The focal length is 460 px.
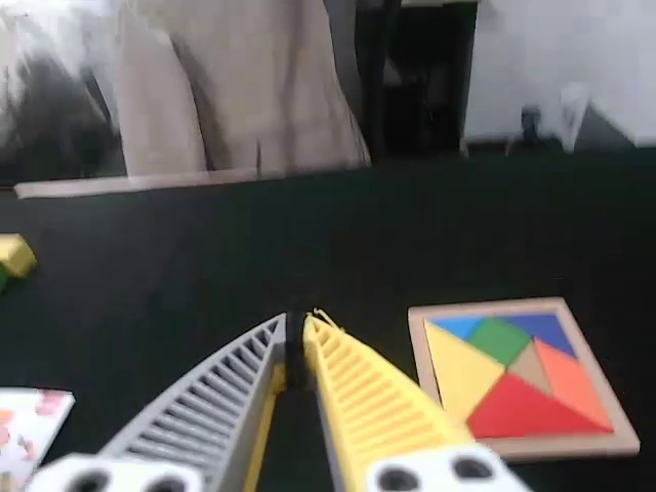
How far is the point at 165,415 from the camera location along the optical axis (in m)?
0.088

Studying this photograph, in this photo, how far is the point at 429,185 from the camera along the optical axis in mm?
549

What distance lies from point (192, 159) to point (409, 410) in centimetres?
67.8

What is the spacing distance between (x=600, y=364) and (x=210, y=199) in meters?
0.432

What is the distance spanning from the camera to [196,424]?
0.086m

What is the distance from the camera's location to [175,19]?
2.183 ft

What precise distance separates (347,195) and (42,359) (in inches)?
13.66

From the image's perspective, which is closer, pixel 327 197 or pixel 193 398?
pixel 193 398

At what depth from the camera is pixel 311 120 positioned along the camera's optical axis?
31.44 inches

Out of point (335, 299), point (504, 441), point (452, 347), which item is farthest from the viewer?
point (335, 299)

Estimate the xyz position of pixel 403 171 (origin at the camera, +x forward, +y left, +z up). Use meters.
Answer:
(0.577, -0.107, 0.085)

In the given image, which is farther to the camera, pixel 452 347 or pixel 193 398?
pixel 452 347

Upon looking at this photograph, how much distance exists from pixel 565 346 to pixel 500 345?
47 mm

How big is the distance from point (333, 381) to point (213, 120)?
70.4cm

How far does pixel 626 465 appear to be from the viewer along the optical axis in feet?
0.944

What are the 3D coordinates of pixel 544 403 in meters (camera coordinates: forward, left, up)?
(0.321, -0.156, -0.112)

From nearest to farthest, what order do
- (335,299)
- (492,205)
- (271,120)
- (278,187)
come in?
(335,299), (492,205), (278,187), (271,120)

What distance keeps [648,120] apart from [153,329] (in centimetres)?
127.0

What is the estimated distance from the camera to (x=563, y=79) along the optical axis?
1.162m

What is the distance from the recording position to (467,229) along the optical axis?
482 millimetres

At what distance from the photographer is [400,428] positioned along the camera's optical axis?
8.5 cm

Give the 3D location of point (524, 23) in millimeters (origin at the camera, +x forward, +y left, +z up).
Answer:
(1122, -498, 520)

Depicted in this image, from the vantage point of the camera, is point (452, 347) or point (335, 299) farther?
point (335, 299)
